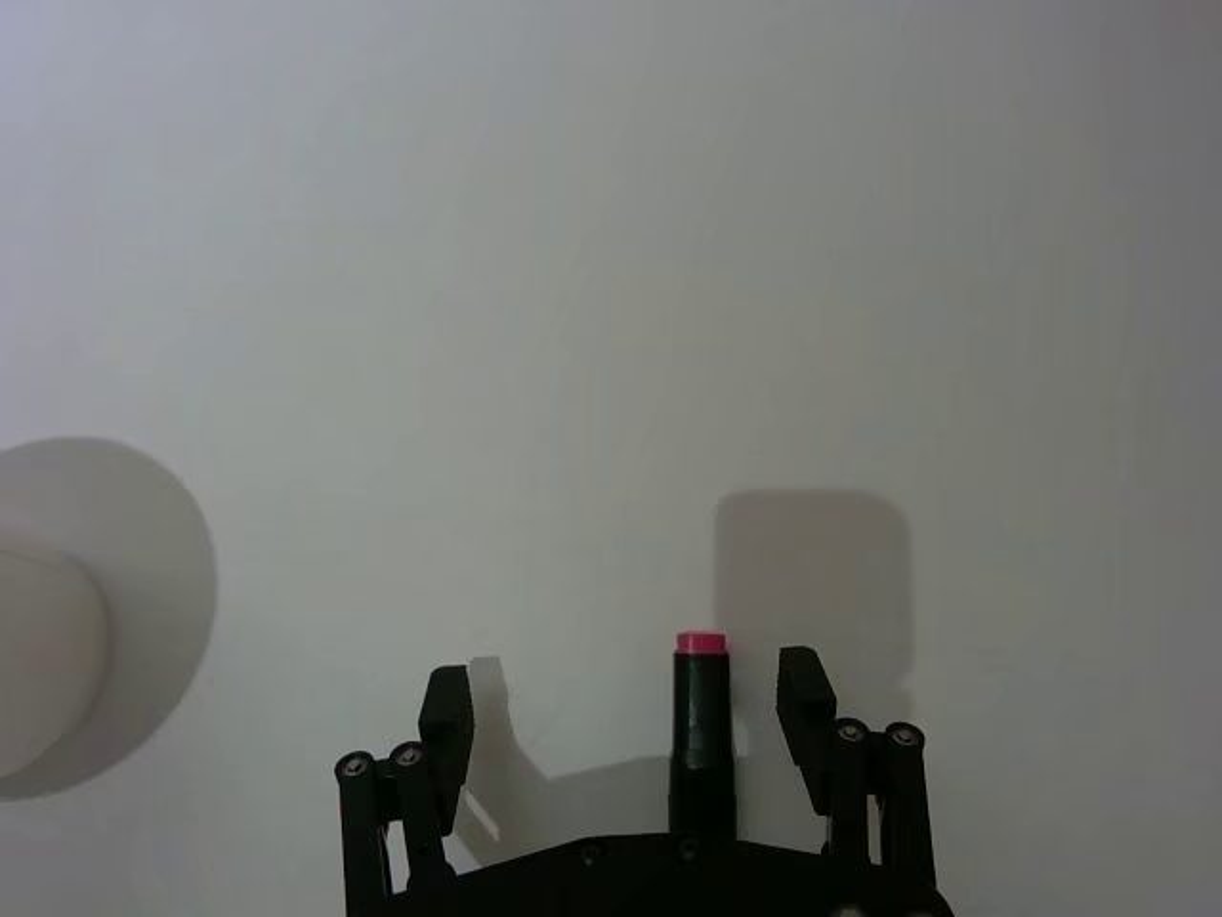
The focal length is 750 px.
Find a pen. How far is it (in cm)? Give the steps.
Position in the image: (701, 734)
Endpoints: (673, 737), (732, 737)
Size in the image = 732 − 673 = 59 px
True size ≈ 1.5 cm
Distance = focal length × true size ÷ size in the image = 750 × 1.5 ÷ 59 = 19.1 cm
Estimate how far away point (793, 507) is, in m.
0.22
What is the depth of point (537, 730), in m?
0.20
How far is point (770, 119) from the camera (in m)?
0.25
